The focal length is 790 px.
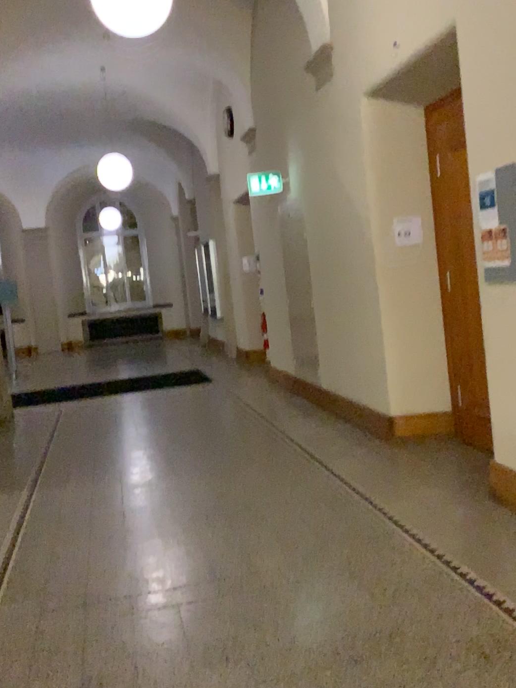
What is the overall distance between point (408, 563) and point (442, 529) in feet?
1.48

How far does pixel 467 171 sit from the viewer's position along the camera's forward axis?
432 centimetres

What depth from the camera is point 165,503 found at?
4.92 m

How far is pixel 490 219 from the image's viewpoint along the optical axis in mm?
4127

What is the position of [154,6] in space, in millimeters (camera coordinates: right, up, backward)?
(-636, 2072, -4811)

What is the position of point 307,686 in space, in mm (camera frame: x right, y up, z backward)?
(169, -1159, -2727)

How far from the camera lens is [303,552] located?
3958 mm

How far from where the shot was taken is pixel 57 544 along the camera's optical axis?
14.4 feet

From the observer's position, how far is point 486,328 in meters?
4.46

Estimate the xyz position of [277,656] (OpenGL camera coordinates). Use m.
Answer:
(0.07, -1.15, -2.96)

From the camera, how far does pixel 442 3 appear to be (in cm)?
430

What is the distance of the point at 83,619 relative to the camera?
3466mm

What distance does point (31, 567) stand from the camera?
412 cm

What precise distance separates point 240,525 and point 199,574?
641 millimetres
